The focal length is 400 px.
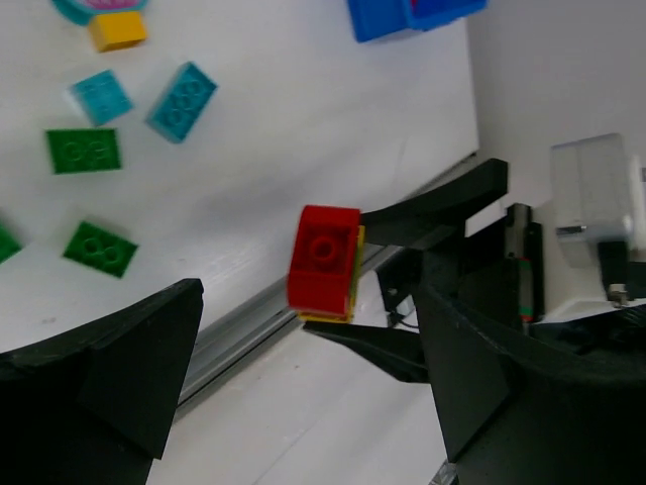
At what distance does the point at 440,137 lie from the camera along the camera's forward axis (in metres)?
0.653

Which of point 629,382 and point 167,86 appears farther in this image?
point 167,86

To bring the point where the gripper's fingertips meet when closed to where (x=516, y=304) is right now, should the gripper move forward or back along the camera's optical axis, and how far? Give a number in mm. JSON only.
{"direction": "forward", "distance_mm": 32}

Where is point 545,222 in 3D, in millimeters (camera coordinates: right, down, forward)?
(111, -12, 197)

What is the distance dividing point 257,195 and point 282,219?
0.042m

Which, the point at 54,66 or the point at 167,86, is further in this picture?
the point at 167,86

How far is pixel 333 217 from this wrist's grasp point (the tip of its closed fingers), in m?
0.076

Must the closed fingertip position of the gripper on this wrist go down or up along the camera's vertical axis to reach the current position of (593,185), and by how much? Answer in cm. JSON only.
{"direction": "up", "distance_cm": 3.9}

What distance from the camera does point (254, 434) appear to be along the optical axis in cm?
46.0

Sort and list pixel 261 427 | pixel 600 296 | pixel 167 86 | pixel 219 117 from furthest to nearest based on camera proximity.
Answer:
pixel 261 427
pixel 219 117
pixel 167 86
pixel 600 296

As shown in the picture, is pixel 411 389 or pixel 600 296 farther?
pixel 411 389

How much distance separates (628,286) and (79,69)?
1.222 ft

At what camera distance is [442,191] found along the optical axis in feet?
0.751

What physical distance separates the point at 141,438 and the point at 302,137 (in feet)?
1.302

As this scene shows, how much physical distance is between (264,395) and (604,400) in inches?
17.75

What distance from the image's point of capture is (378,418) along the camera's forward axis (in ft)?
2.076

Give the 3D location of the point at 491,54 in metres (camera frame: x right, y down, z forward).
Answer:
(0.297, -0.339, 0.694)

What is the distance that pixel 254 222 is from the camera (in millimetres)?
429

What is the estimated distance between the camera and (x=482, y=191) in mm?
206

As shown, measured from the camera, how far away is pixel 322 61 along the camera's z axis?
46.3cm

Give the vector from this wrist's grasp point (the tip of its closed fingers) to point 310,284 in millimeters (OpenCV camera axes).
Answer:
(-1, 3, 58)

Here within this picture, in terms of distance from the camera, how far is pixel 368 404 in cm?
61.1

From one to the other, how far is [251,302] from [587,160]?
0.357m

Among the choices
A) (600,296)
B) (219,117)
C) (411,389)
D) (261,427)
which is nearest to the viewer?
(600,296)

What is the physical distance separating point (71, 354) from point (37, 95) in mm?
294

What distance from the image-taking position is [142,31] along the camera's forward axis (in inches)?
11.83

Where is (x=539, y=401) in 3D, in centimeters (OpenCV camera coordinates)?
(3.6, 2.6, 6.5)
